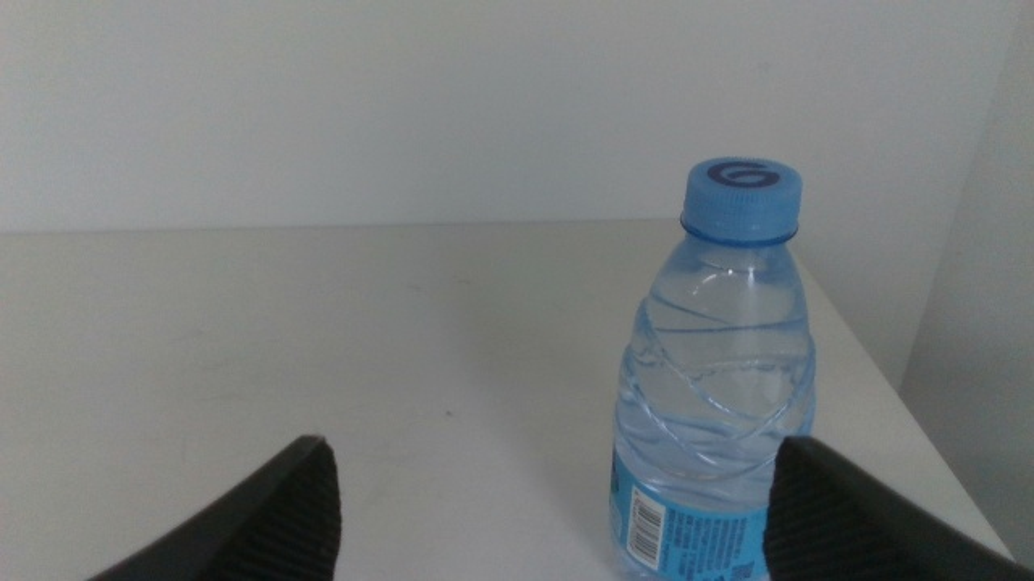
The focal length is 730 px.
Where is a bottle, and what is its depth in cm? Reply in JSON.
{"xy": [716, 389], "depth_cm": 22.2}
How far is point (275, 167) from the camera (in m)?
0.53
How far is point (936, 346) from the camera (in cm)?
59.2
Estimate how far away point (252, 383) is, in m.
0.40
